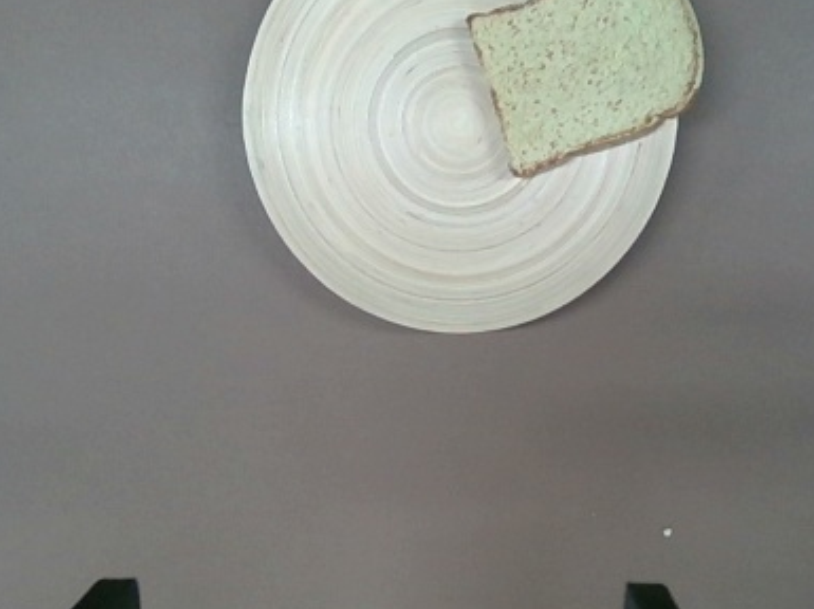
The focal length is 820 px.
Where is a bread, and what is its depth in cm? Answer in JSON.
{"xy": [593, 60], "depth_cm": 55.1}
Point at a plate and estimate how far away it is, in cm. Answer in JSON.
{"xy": [373, 134], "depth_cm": 60.6}
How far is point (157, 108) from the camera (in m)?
0.625
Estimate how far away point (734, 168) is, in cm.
60.5
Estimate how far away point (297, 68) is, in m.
0.587
